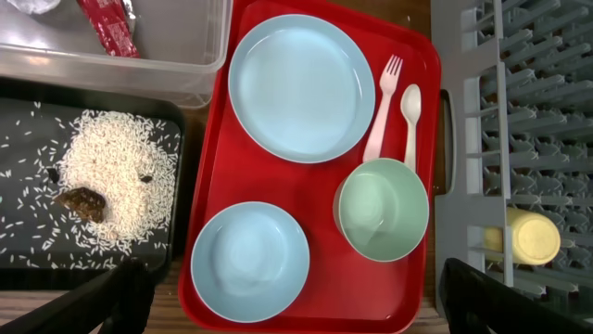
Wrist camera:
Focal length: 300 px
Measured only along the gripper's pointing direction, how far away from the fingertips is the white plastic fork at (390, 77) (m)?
The white plastic fork at (390, 77): 0.358 metres.

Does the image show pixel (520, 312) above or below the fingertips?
Pixel (520, 312) appears below the fingertips in the image.

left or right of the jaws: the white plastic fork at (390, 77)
Confirmed: right.

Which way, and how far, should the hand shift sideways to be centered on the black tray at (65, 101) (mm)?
Looks like 235 millimetres to the left.

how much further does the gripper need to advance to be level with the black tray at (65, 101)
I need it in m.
About 0.229 metres, forward only.

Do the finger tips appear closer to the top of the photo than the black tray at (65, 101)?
No.

